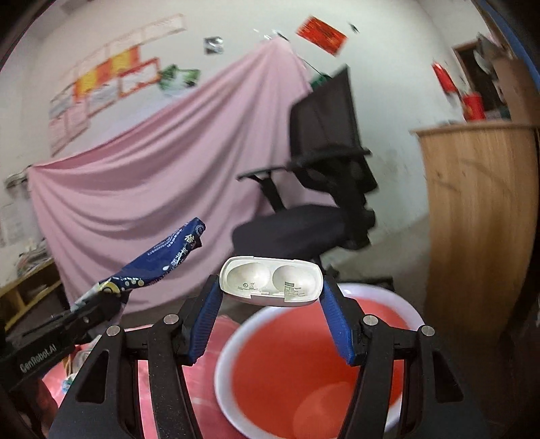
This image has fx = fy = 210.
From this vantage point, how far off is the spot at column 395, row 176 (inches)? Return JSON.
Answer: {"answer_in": 50}
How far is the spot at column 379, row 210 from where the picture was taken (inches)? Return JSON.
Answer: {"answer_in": 51}
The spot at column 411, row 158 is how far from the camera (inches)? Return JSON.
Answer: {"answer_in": 51}
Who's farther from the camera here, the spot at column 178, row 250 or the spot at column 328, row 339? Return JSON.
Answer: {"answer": "spot at column 328, row 339"}
